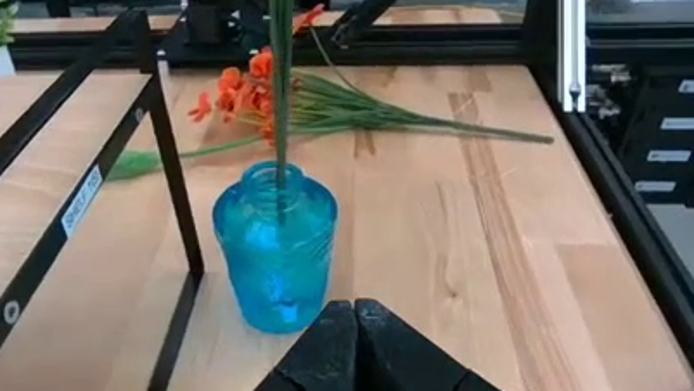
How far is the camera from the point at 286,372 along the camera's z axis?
71 mm

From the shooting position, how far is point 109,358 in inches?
12.65

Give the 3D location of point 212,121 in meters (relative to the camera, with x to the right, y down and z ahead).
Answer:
(-0.136, -0.073, 0.553)

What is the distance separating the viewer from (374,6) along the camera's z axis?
2.060 feet

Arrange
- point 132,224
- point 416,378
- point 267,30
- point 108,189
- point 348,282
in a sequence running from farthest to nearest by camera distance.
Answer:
point 267,30, point 108,189, point 132,224, point 348,282, point 416,378

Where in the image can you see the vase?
(274, 249)

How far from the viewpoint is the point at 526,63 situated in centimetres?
66.3

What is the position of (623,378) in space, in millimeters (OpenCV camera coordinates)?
(155, 103, 327)

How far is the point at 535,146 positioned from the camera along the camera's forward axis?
529mm

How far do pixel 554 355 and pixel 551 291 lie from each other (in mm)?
54

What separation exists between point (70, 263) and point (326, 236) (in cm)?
20.5

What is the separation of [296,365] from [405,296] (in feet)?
1.00

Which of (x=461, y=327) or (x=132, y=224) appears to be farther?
(x=132, y=224)

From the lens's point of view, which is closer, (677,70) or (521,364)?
(521,364)

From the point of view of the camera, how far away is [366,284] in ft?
1.25

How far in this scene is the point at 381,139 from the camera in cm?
53.3

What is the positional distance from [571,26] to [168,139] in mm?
441

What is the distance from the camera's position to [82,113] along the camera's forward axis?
26.0 centimetres
